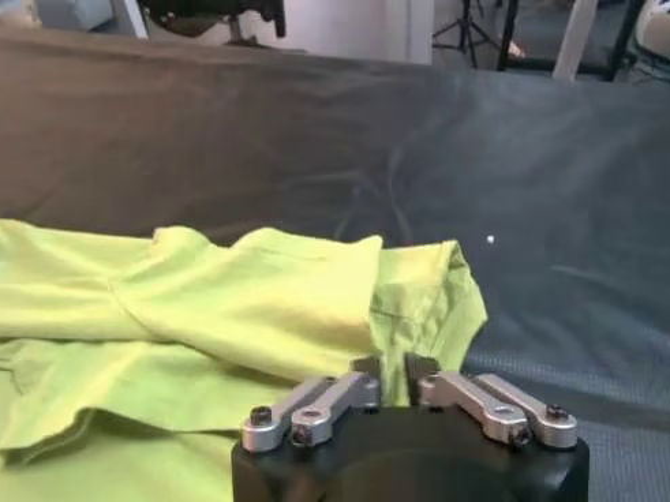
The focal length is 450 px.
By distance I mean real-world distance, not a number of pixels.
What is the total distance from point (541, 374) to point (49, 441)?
27.8 cm

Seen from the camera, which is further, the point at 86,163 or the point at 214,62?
the point at 214,62

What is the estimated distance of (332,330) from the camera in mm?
256

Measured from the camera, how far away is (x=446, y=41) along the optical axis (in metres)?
2.352

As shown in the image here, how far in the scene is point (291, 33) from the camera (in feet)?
8.637

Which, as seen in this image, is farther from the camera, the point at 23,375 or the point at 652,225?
the point at 652,225

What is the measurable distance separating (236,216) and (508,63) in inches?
82.83

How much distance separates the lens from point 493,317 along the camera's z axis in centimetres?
27.4

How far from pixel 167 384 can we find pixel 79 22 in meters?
2.918

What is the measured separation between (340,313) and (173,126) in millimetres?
296

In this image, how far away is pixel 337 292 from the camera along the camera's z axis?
26.3cm

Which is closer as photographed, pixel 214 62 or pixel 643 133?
pixel 643 133

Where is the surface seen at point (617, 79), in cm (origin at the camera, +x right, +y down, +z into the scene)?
(134.0, -81.4, 202.7)

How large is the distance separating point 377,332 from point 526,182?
0.651 ft

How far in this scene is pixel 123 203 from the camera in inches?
14.76

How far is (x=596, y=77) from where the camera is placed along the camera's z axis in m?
1.994

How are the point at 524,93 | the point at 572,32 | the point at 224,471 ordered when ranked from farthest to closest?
the point at 572,32 → the point at 524,93 → the point at 224,471

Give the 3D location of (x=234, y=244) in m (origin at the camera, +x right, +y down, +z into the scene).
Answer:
(-0.073, -0.004, 0.334)

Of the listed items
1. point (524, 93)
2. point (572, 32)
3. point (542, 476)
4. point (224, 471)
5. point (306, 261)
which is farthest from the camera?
point (572, 32)

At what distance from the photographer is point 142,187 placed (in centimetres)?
38.9

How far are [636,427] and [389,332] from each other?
140 millimetres

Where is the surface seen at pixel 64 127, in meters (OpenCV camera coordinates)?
(-0.263, -0.121, 0.462)

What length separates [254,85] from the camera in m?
0.499
